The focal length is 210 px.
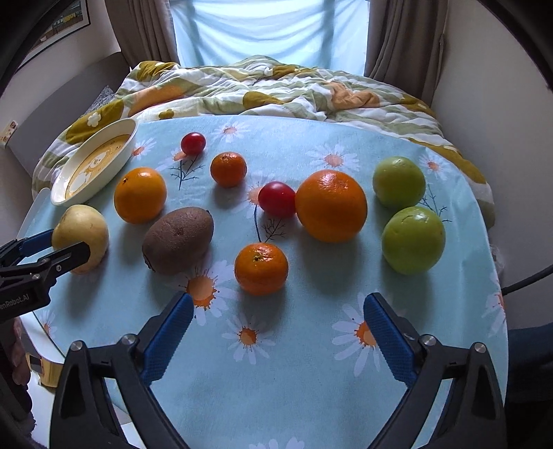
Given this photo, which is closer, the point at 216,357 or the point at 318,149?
the point at 216,357

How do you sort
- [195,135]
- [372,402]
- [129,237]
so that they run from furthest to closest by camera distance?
[195,135] → [129,237] → [372,402]

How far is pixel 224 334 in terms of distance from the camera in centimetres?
13.9

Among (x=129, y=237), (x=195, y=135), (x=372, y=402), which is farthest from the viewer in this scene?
(x=195, y=135)

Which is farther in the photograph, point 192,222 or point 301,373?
point 192,222

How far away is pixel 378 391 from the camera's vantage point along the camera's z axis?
4.31 inches

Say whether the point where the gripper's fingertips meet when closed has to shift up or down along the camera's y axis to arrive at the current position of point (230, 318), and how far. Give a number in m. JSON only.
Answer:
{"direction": "down", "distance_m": 0.024}

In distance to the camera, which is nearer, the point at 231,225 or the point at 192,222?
the point at 192,222

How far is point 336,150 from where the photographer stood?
23.5cm

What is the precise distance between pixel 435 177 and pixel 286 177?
200 millimetres

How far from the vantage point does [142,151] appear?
261 millimetres

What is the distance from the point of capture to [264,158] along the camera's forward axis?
23.0cm

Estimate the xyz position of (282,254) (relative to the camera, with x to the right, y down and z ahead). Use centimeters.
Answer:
(0.4, 1.2, 14.2)

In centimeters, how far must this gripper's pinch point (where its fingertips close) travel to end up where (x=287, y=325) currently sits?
3.0

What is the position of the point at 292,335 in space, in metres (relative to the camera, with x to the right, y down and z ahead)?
(0.011, 0.069, 0.138)

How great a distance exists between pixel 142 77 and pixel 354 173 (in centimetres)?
120.3

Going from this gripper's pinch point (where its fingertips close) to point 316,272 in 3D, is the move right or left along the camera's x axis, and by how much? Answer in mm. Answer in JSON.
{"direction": "right", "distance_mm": 29}

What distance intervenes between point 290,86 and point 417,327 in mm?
952

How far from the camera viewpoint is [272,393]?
116 millimetres

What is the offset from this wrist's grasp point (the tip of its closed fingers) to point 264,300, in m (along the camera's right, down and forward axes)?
(-0.011, 0.011, 0.022)

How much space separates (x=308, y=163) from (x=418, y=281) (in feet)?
0.54

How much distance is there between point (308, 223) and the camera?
15.6 cm

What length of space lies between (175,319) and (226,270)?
3.21 inches

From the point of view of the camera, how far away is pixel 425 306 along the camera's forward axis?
0.14 metres

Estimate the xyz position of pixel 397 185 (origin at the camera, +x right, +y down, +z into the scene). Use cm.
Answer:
(10.5, -4.4, 15.9)

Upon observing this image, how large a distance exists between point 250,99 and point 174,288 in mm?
662

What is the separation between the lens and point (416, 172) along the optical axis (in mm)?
152
